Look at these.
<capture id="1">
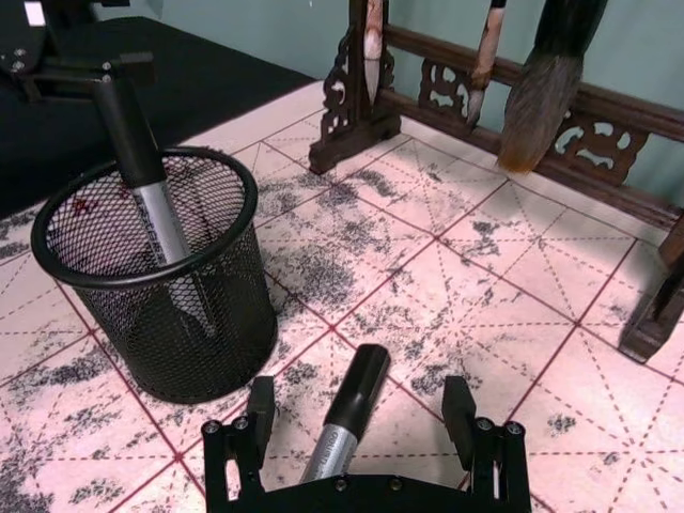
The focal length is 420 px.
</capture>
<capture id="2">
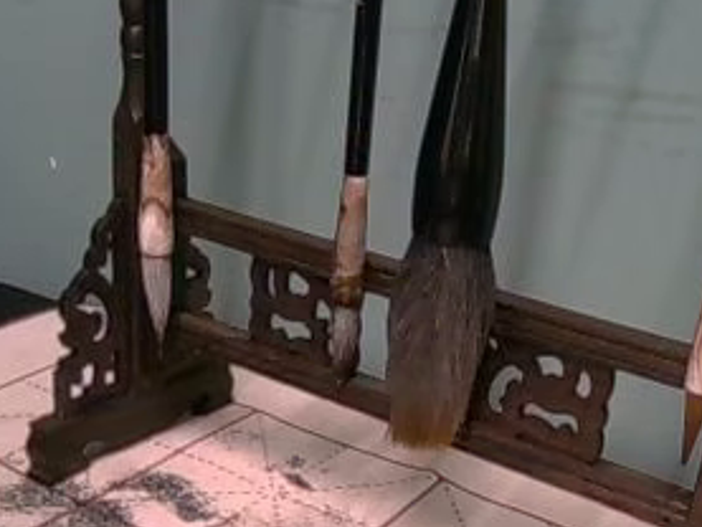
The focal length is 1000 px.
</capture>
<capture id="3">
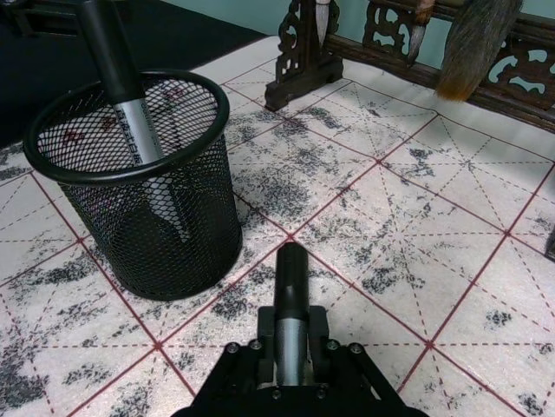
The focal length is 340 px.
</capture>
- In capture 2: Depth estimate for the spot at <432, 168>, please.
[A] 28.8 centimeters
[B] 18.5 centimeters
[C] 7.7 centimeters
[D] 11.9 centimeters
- [A] 28.8 centimeters
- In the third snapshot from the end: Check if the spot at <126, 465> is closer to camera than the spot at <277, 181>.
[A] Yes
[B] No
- [A] Yes
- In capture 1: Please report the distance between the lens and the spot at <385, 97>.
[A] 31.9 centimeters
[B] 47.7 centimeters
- [A] 31.9 centimeters
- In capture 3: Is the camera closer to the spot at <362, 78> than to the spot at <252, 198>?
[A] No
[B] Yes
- [A] No
